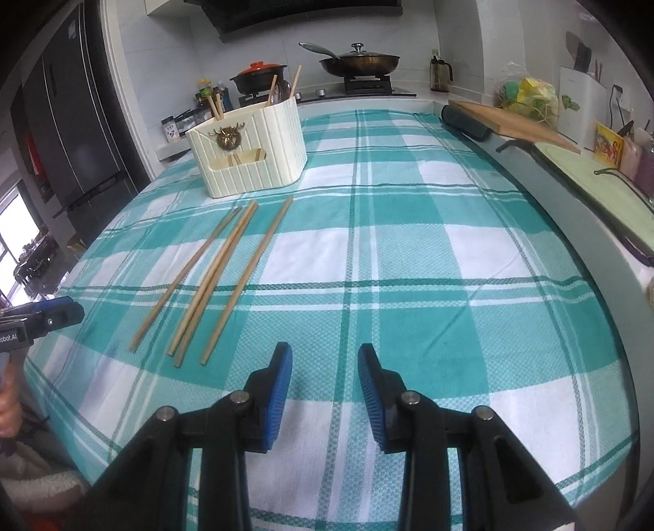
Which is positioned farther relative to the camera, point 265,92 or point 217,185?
point 265,92

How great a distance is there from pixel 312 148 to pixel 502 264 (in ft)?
1.35

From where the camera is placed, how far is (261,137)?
285 mm

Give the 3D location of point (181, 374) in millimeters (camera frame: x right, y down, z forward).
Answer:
(-108, 71, 162)

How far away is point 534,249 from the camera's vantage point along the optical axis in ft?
0.62

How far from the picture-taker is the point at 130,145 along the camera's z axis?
0.64 meters

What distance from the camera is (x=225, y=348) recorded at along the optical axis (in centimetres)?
17.5

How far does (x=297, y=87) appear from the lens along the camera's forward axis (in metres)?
0.99

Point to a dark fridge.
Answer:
[60,122]

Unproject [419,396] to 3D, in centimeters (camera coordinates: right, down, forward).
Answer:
(3.4, 3.9, 7.7)

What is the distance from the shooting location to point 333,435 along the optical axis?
0.12 meters

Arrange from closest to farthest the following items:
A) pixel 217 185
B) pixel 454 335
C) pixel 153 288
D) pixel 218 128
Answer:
pixel 454 335 < pixel 153 288 < pixel 218 128 < pixel 217 185

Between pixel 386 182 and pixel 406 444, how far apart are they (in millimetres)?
311

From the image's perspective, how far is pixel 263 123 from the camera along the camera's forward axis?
27.0cm

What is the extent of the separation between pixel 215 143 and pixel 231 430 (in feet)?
1.16

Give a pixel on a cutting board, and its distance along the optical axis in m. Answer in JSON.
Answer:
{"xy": [510, 122], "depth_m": 0.293}

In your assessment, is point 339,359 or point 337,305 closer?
point 339,359

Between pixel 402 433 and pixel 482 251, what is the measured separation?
199 mm

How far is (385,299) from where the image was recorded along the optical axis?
0.607 feet
